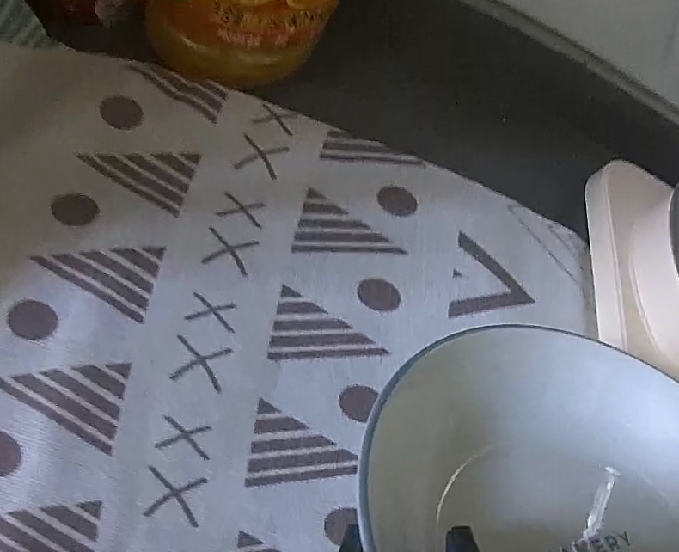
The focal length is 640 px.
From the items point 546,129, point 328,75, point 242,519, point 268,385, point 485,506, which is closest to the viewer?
point 485,506

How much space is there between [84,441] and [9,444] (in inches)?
1.03

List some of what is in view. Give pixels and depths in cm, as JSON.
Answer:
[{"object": "plate", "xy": [593, 469], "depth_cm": 19.5}]

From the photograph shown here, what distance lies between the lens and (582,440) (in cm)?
19.9

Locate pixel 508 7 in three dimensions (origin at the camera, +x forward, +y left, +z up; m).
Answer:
(0.330, -0.089, 0.155)

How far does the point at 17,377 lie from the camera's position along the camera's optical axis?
7.67 inches

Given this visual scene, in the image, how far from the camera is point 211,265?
9.48 inches

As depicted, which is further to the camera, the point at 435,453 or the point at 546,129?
the point at 546,129

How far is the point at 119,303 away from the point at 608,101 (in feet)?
0.947

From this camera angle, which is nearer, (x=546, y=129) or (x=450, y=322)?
(x=450, y=322)

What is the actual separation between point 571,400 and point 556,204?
151 millimetres

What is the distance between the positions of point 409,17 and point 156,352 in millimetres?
212

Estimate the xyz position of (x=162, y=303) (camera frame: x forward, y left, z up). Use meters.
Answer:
(0.226, 0.064, -0.009)

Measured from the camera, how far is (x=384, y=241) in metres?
0.275

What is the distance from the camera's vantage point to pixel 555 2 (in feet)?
1.049

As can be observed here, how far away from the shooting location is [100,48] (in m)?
0.267

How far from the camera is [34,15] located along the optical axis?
0.234 metres

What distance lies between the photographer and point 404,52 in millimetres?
320
